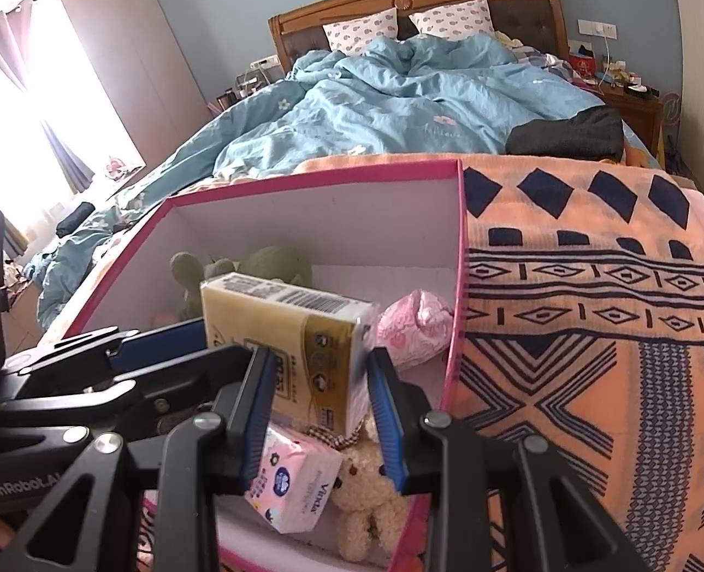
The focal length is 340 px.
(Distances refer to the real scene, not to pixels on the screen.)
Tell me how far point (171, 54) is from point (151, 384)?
9.828 ft

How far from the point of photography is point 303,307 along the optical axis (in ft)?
0.38

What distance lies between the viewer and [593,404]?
0.17 metres

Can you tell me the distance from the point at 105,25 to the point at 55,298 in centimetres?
217.3

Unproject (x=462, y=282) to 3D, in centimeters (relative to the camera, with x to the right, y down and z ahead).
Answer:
(5.1, -0.1, 14.9)

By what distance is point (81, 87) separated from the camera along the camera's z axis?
1470 mm

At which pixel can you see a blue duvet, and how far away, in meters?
(386,106), 0.878 meters

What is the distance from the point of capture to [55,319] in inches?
17.28

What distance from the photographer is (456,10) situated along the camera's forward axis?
1187 millimetres

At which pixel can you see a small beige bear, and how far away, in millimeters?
(364, 500), 158 millimeters

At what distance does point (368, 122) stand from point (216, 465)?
0.86 meters

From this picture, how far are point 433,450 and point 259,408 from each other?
49 millimetres

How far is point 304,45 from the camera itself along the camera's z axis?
66.99 inches

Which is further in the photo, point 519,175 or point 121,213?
point 121,213

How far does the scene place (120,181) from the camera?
1949mm

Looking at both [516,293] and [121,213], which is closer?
[516,293]

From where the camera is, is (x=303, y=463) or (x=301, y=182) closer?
(x=303, y=463)

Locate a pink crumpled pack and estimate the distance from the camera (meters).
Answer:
(414,325), 0.187 meters

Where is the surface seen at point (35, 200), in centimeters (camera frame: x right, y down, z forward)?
(-220.3, -58.4, 150.2)

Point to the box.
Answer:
[321,183]

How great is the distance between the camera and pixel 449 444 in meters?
0.07

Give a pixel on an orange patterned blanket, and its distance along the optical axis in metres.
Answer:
(593,346), 0.197 metres
